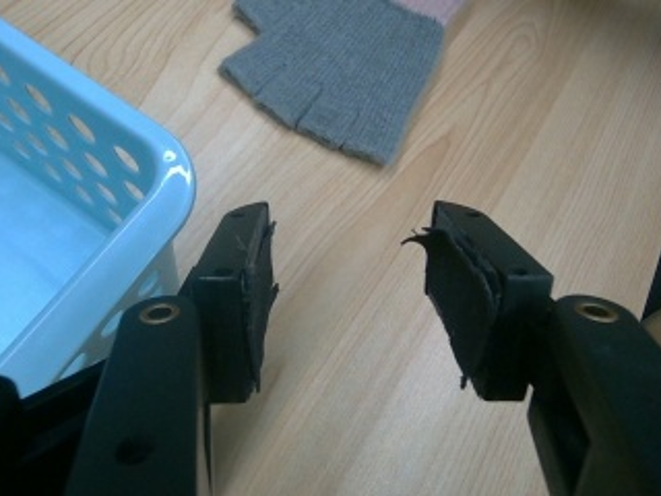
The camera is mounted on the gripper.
### From where the camera is, is the basket at (141, 164) the more distant one compared to the spot at (207, 46)? Return a boolean.
false

### Which is nearest the camera out of the spot at (376, 193) and the spot at (81, 131)?
the spot at (81, 131)

### Which has the lower depth value, the spot at (236, 127) or the spot at (242, 282)?
the spot at (242, 282)

### Find the depth of the spot at (172, 319). Report lengths in cm.
7.3 cm

### Estimate the camera's range to the spot at (257, 290). Report lengths in cm.
8.9 cm

